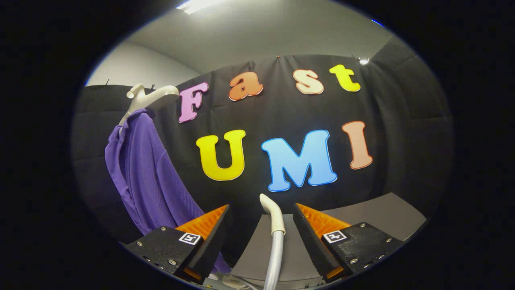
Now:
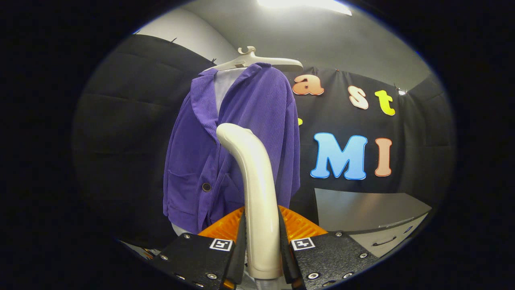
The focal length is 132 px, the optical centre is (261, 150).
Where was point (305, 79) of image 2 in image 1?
[241, 80]
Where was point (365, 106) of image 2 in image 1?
[319, 90]
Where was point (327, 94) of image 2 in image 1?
[268, 89]
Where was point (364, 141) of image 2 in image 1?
[325, 136]
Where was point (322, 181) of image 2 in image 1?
[283, 195]
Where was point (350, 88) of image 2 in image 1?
[295, 73]
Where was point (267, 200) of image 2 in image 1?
moved
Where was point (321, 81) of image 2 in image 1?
[259, 76]
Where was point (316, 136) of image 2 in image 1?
[264, 145]
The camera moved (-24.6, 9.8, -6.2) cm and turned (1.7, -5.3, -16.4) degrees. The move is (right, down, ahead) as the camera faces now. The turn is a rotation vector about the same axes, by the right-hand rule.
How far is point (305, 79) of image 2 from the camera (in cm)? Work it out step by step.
Same point in image 1: (241, 80)
Lens distortion: too large to triangulate
Estimated depth ~ 83.0 cm
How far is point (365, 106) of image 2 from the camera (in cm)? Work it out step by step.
Same point in image 1: (319, 90)
Lens distortion: too large to triangulate
Estimated depth ~ 64.8 cm
